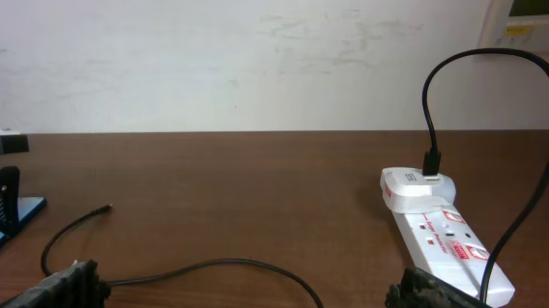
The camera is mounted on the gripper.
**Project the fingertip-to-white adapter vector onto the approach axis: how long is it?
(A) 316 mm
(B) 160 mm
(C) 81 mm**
(B)

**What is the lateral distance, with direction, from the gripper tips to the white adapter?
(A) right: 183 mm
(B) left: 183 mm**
(A)

